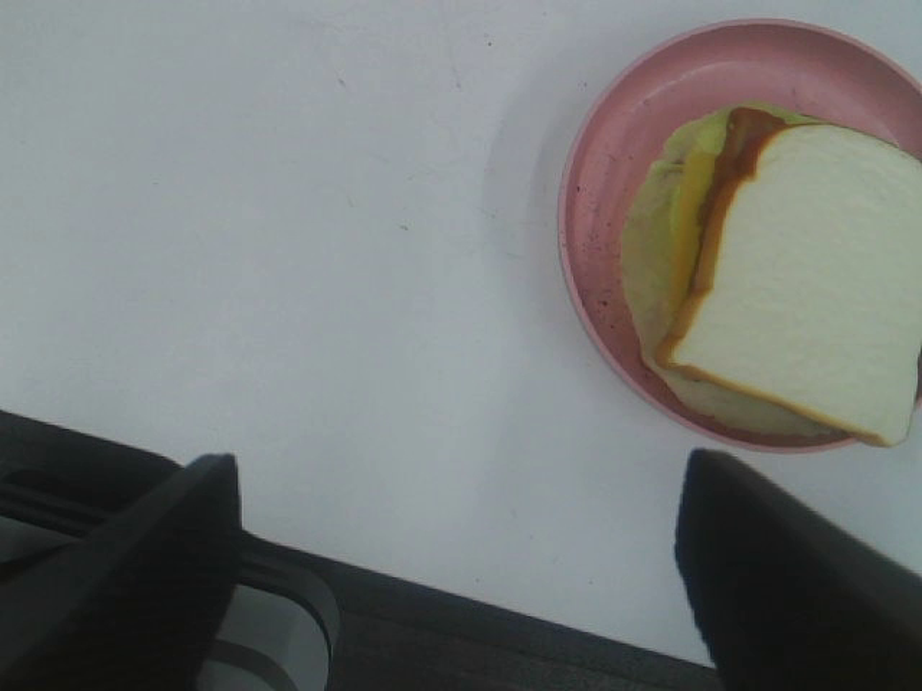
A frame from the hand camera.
Input: need to line up on the pink plate at 605,160, how much each way
No need to be exact.
Output: 79 millimeters right, then 16 millimeters up
Input: After a 360 millimeters push forward along its pointing axis, is the end effector still shy of the sandwich at 785,288?
Output: no
Input: Before grasping the sandwich at 785,288, should you move the gripper right?
Output: yes
